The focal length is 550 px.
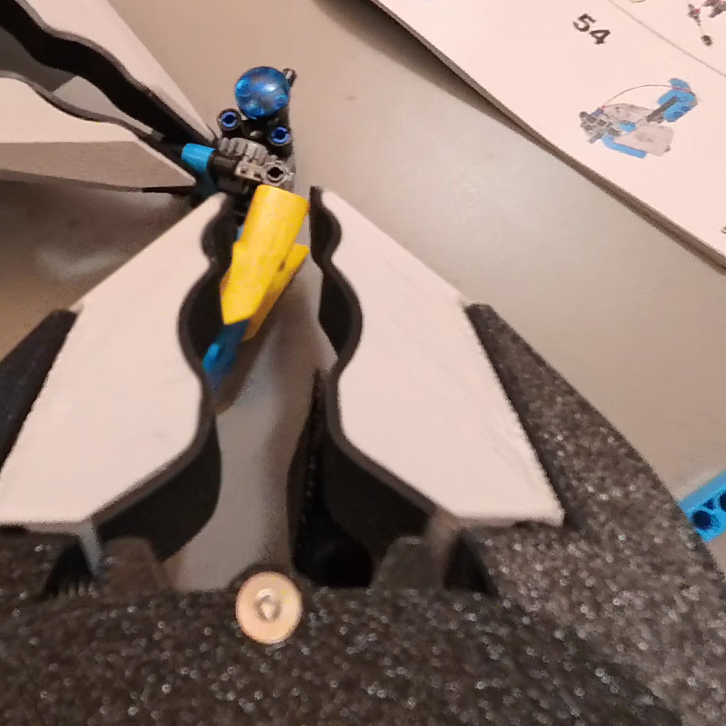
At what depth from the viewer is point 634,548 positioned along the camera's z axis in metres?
0.070

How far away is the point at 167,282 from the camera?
95 millimetres

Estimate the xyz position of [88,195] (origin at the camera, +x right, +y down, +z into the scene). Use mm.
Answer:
(-97, -60, 175)

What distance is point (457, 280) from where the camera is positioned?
177 mm

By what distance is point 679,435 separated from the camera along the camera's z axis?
0.173 m

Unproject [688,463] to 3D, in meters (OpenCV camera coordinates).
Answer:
(0.085, 0.023, 0.172)

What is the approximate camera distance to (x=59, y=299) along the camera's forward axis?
0.557 feet

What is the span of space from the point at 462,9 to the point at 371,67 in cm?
3.6

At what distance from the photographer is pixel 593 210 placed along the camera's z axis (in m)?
0.182

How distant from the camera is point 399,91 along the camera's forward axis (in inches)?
7.33

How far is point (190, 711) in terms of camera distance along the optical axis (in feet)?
0.163

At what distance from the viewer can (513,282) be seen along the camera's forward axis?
0.177 meters

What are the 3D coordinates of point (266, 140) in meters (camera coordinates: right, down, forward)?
(-0.028, -0.066, 0.150)
